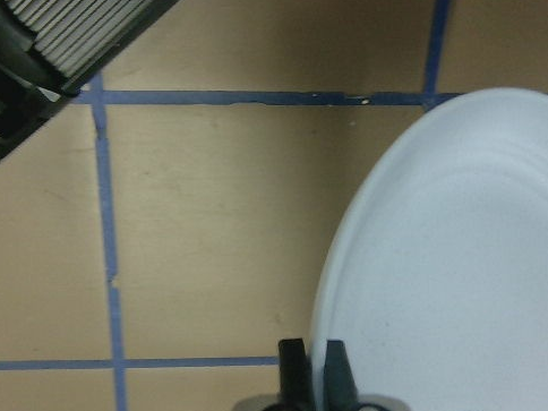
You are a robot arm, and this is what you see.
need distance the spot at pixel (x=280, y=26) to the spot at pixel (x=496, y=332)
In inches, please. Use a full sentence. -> The straight-line distance between the spot at pixel (x=280, y=26) and the spot at pixel (x=496, y=332) is 9.7 in.
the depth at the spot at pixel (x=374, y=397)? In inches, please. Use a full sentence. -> The estimated depth of the spot at pixel (x=374, y=397) from the camera is 4.9 in.
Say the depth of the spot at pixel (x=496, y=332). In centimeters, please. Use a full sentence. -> The estimated depth of the spot at pixel (x=496, y=332) from the camera is 19.9 cm.
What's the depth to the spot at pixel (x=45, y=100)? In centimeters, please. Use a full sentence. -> From the lens, the spot at pixel (x=45, y=100) is about 34.1 cm away.
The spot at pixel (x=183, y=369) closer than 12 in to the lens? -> No
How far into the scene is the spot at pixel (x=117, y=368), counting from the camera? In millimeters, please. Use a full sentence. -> Looking through the camera, the spot at pixel (x=117, y=368) is about 471 mm away.
